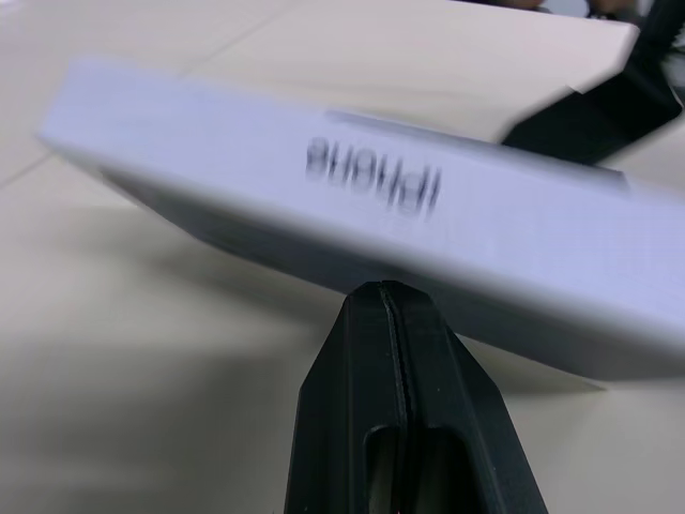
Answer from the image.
### From the spot at pixel (497, 271), how far is the spot at pixel (359, 193)? In cm, please. No need to be exact. Format: JSON
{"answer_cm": 3}

### If I'm looking through this camera, how far away is the spot at pixel (359, 193)? In cm, please. No need to be exact. Format: JSON
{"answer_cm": 7}

### Work out how far the spot at pixel (358, 331) is from the camera's viewpoint. In cm, please. No need to be exact. Format: JSON
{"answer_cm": 7}

### I need the actual distance from the spot at pixel (389, 378) to the spot at pixel (270, 26), not the on-screen one. In cm, please. No need to be exact. Format: JSON
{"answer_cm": 41}

### is the camera less than 10 cm away from the spot at pixel (480, 392)
Format: JSON
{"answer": true}

### What distance is the spot at pixel (533, 227) from the camera at? In cm, please. No need to be exact. Format: JSON
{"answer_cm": 7}

### Estimate how far from the lens the spot at pixel (497, 271) is. In cm, please. No need to be exact. Format: JSON
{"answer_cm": 7}

### So how much further back is the spot at pixel (270, 26) than the spot at pixel (389, 378), then? In cm, please. No need to be exact. Format: JSON
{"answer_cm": 33}

